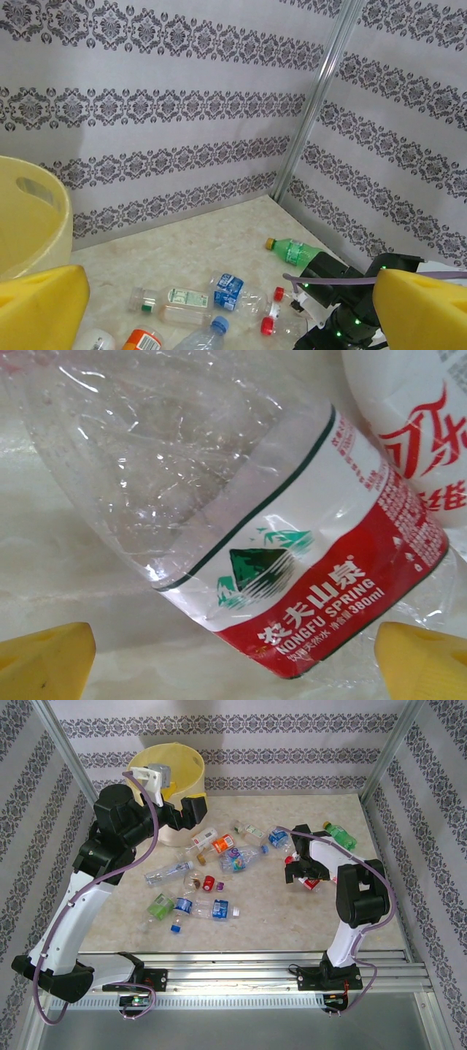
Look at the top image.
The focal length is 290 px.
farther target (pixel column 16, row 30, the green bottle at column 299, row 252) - The green bottle at column 299, row 252
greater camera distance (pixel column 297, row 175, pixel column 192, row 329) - Pixel column 297, row 175
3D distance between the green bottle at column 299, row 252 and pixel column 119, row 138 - 20.0 inches
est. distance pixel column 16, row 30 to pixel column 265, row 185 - 30.0 inches
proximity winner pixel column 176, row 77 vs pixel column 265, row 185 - Pixel column 176, row 77
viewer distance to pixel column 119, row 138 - 22.2 inches
